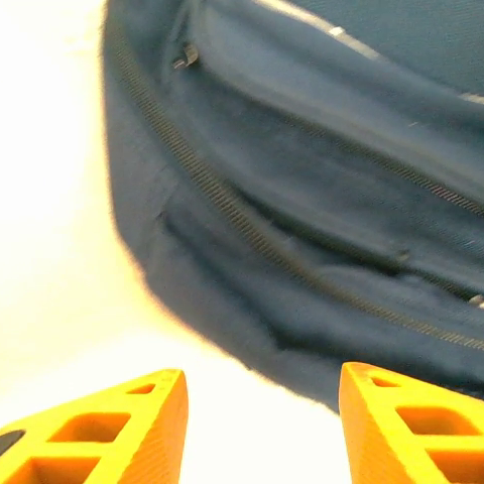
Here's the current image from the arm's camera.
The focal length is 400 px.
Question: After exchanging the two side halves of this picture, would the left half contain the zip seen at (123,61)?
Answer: No.

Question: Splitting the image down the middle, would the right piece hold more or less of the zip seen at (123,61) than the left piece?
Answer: Less.

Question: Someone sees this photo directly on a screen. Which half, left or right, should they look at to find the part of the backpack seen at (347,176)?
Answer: Right.

